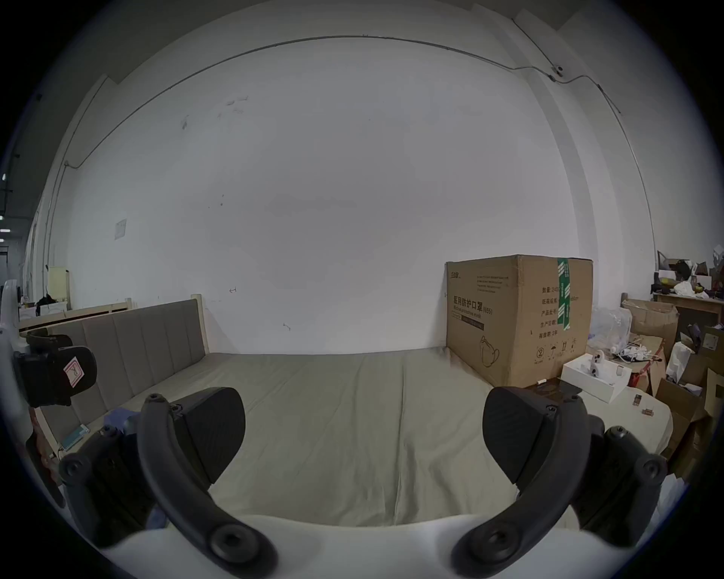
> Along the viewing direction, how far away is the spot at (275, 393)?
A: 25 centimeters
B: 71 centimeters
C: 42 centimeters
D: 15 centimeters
B
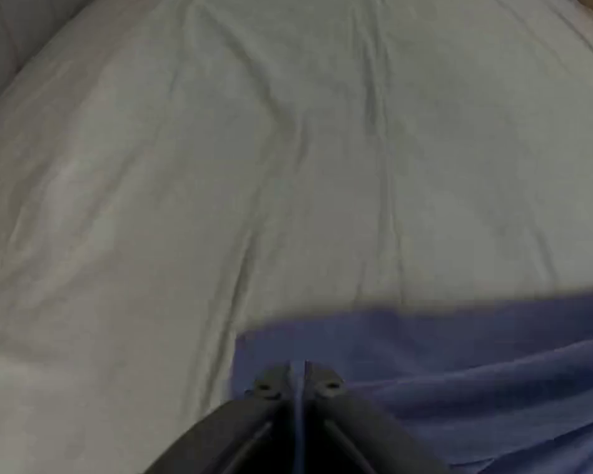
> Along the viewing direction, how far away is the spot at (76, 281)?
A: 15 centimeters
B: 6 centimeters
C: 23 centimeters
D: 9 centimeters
C
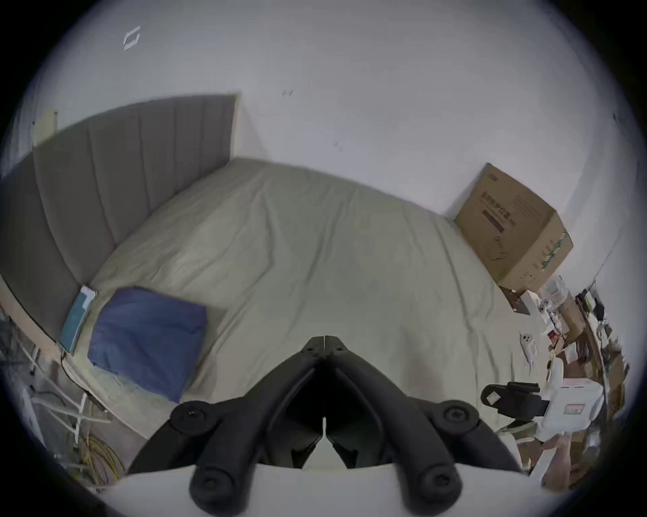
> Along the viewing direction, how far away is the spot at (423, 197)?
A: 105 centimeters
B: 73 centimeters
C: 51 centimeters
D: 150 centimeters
A
